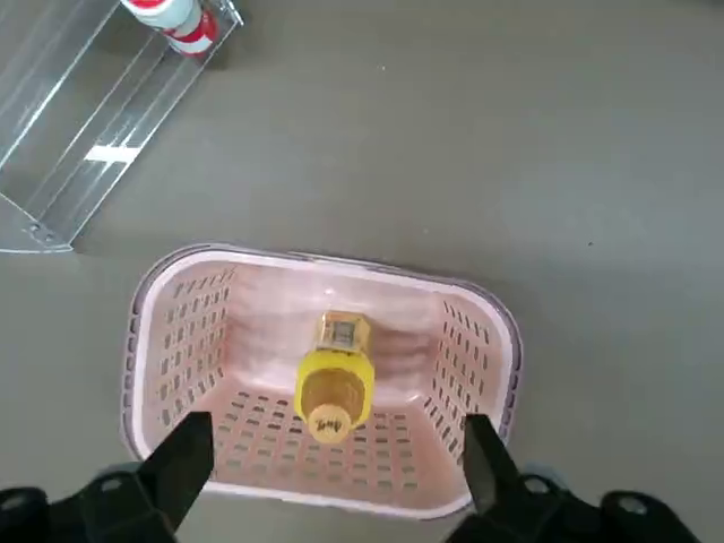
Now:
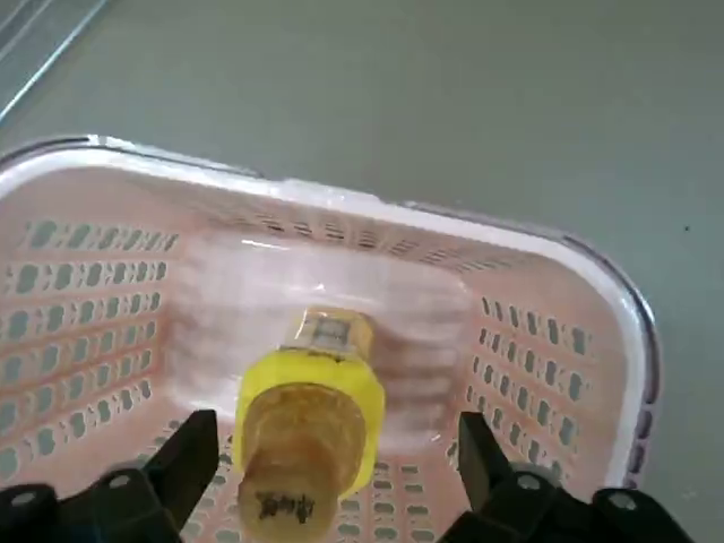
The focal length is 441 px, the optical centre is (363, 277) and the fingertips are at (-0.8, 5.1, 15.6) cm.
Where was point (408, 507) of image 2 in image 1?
[397, 439]
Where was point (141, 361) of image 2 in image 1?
[217, 353]
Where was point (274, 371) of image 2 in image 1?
[315, 362]
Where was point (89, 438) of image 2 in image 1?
[197, 403]
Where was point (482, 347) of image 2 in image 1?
[445, 334]
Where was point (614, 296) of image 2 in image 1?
[495, 316]
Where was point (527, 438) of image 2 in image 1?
[465, 392]
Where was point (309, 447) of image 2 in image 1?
[337, 398]
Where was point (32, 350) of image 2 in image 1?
[172, 354]
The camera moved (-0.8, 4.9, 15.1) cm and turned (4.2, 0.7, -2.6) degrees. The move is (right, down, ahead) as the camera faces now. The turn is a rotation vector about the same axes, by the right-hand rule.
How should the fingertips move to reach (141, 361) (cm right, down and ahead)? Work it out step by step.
Same point in image 1: (217, 353)
Lens distortion: small
Without the rotation = (217, 353) rotated by (-4.2, -0.7, 2.6) degrees = (205, 380)
Shift in x = 205 - 141 = 64 px
Pixels from centre = 205 - 363 = -158 px
Depth = (focal length * move right - pixels from centre * move ahead) / shift = (441 * (-0.8) - (-158) * 15.1) / 64 = (-352.8 - (-2385.8)) / 64 = 2033 / 64 = 31.8 cm
Right of the camera = (x - centre x) * depth / focal length = (141 - 363) * 31.8 / 441 = -16.0 cm
Down from the camera = (y - centre y) * depth / focal length = (361 - 277) * 31.8 / 441 = 6.1 cm
Offset = (right, down, depth) - fingertips = (-16.0, 6.1, 31.8) - (-0.8, 5.1, 15.6) = (-15.2, 1.0, 16.2) cm
Between the fingers? no
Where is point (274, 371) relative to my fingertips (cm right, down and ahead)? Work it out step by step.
Same point in image 1: (315, 362)
Lens distortion: small
Without the rotation = (315, 362) rotated by (-4.2, -0.7, 2.6) degrees = (304, 394)
Shift in x = 304 - 274 = 30 px
Pixels from centre = 304 - 363 = -59 px
Depth = (focal length * move right - pixels from centre * move ahead) / shift = (441 * (-0.8) - (-59) * 15.1) / 30 = (-352.8 - (-890.9)) / 30 = 538.1 / 30 = 17.9 cm
Right of the camera = (x - centre x) * depth / focal length = (274 - 363) * 17.9 / 441 = -3.6 cm
Down from the camera = (y - centre y) * depth / focal length = (371 - 277) * 17.9 / 441 = 3.8 cm
Offset = (right, down, depth) - fingertips = (-3.6, 3.8, 17.9) - (-0.8, 5.1, 15.6) = (-2.8, -1.3, 2.3) cm
Between the fingers? no
